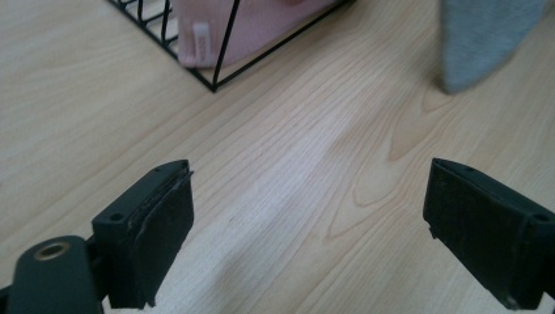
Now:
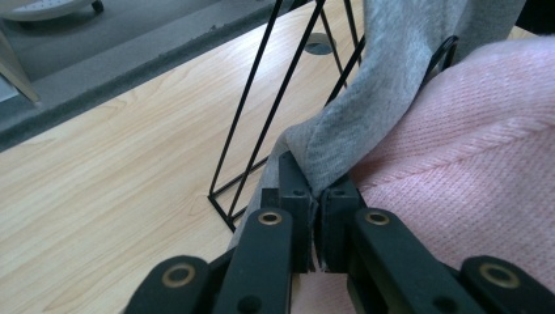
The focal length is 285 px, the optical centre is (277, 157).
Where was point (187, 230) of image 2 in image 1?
[76, 16]
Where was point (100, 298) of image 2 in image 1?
out of view
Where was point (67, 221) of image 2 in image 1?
out of view
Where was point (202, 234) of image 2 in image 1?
[92, 19]
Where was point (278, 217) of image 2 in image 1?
on the gripper
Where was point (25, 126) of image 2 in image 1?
out of view
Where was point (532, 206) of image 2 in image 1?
out of view
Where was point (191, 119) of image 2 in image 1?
out of view
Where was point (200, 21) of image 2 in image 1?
out of view
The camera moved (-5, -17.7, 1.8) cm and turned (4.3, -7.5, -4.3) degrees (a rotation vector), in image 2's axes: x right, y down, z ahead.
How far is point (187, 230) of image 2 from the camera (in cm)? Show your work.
Same point in image 1: (76, 16)
Lens distortion: small
With the camera's turn undone = (76, 16) rotated by (-4.3, 7.5, 4.3) degrees = (142, 39)
Disparity in y = 39 - 230 = -191 px
Pixels from centre = 39 - 157 = -118 px
Depth = (focal length × move down - pixels from centre × move ahead) / disparity = (285 × (-17.7) - (-118) × 1.8) / (-191) = (-5044.5 - (-212.4)) / (-191) = -4832.1 / (-191) = 25.3 cm
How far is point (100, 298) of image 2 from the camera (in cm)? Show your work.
Same point in image 1: out of view, so can't triangulate
Depth by eye ≈ 22.2 cm
